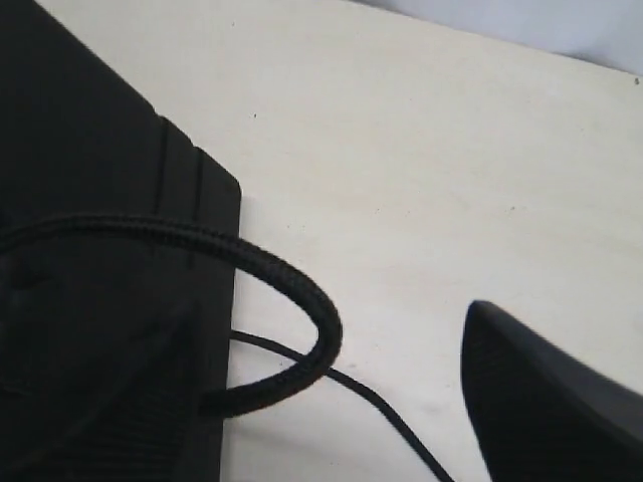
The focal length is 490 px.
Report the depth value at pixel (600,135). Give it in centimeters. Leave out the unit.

42.8

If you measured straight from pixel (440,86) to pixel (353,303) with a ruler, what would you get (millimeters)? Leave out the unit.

204

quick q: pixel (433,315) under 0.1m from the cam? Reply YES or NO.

NO.

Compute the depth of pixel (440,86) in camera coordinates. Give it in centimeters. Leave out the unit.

42.5

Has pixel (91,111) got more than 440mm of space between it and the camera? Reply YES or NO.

NO.

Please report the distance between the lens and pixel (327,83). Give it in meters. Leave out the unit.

0.414

